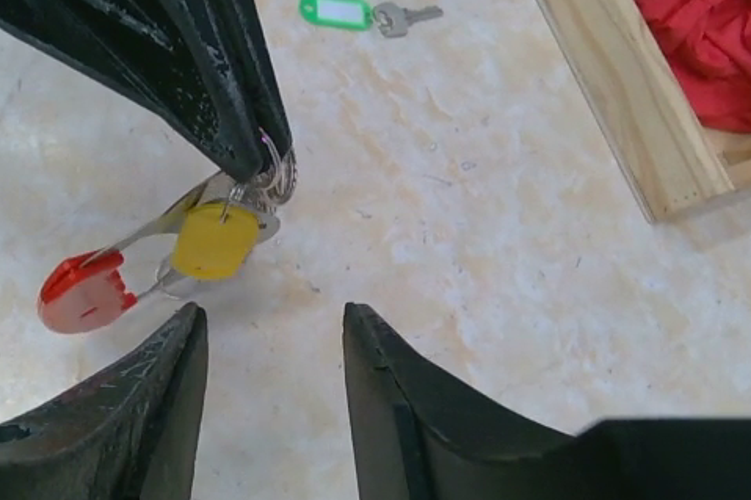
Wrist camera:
Sharing only one half of the picture, right or left, which half would mostly leave out the yellow tag at <212, 250>?
right
From the camera's perspective, should a hand pushing the silver key at <394, 21> sideways away from the gripper start on its right or left side?
left
If a photographer sorted just the silver key at <394, 21> and the yellow tag at <212, 250> into near and far layers, would the silver key at <394, 21> go in the foreground or the background?
the background
Would you be wrong to say the yellow tag at <212, 250> is in neither the centre nor the right of the picture?
no
